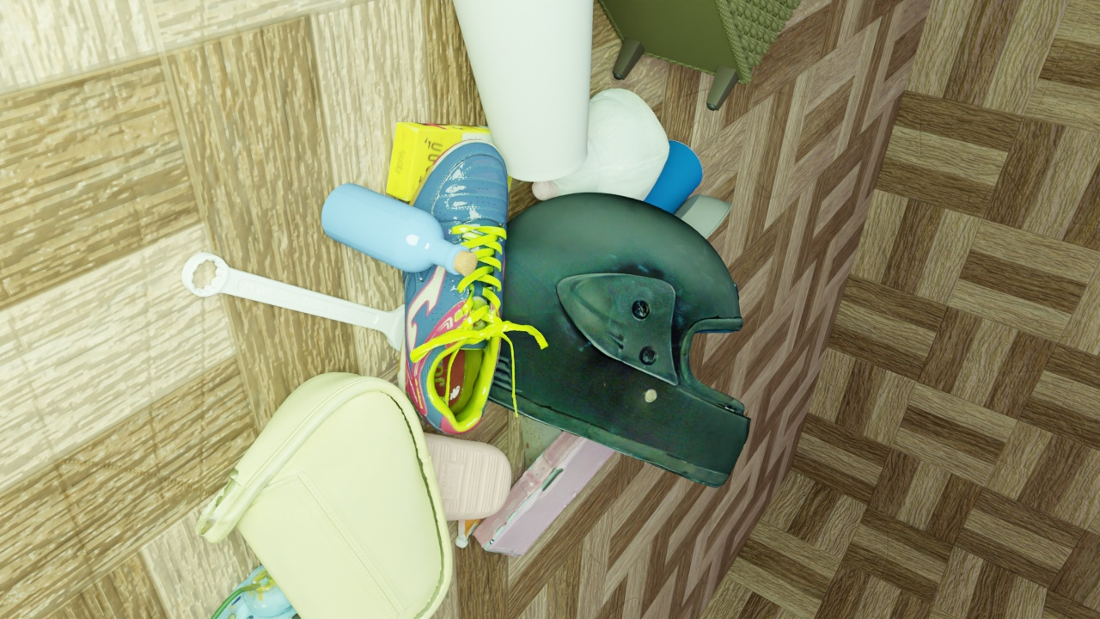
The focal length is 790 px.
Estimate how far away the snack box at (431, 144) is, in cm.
70.1
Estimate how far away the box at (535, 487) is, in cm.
98.5
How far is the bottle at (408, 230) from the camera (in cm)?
59.3
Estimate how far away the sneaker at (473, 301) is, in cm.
64.6
